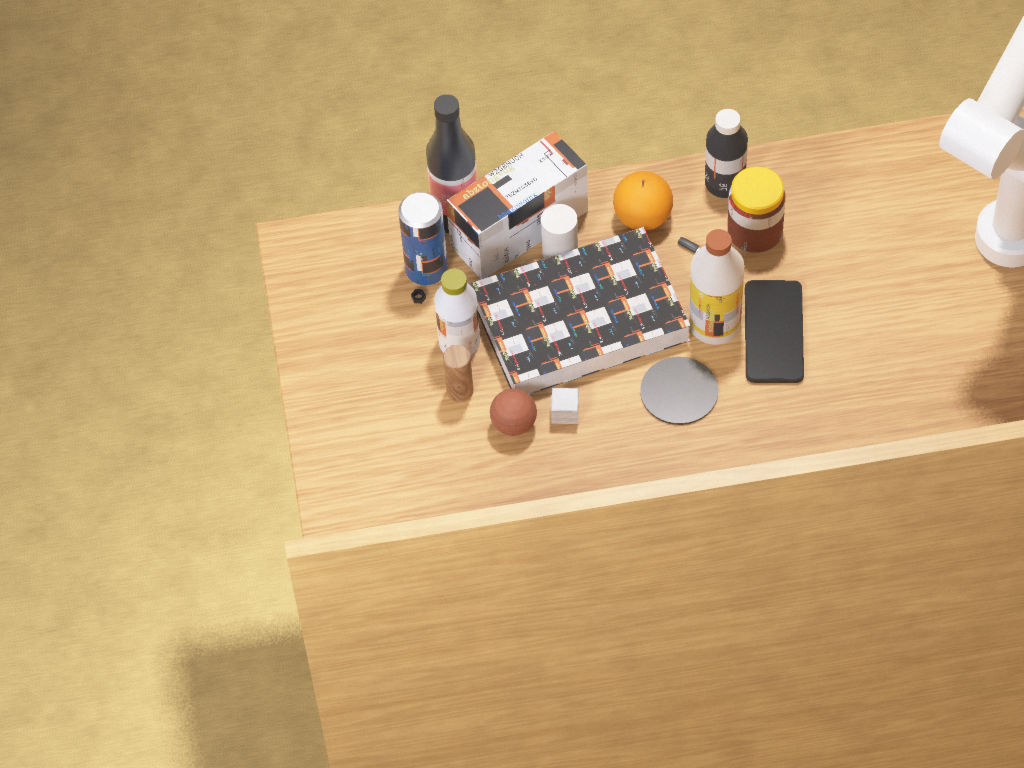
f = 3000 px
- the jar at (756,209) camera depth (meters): 3.64
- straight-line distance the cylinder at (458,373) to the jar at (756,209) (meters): 0.42
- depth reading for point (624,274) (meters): 3.67
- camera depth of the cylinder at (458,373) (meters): 3.57
